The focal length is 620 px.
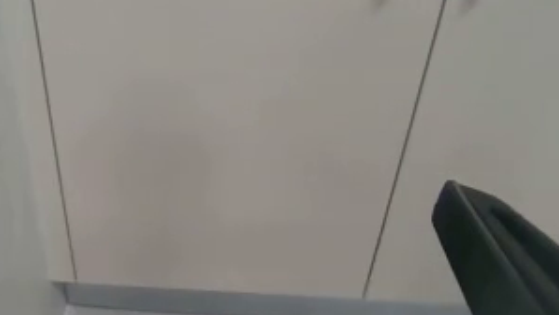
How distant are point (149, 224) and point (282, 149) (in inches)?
7.44

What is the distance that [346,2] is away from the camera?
2.017 feet

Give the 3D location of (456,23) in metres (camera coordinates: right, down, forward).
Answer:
(0.163, -0.124, 0.639)

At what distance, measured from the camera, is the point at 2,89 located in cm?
58.1

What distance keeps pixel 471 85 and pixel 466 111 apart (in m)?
0.031

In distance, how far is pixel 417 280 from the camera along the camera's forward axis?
2.739ft

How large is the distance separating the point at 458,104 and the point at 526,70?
6.8 cm

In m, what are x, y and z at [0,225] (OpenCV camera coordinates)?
(-0.286, 0.068, 0.592)

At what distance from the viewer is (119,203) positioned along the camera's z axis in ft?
2.356

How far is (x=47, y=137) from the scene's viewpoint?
0.664 m

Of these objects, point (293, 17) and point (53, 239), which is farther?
point (53, 239)

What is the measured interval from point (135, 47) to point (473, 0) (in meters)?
0.320

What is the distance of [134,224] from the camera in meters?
0.738

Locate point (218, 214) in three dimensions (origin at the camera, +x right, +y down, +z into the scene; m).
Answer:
(-0.075, 0.070, 0.743)

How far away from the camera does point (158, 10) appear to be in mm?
599

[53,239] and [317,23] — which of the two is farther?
[53,239]

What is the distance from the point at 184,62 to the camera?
0.630 meters

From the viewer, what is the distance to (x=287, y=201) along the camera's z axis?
2.426ft

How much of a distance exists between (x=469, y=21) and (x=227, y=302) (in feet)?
1.675

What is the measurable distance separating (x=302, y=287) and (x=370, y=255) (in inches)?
3.84

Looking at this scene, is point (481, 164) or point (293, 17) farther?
point (481, 164)
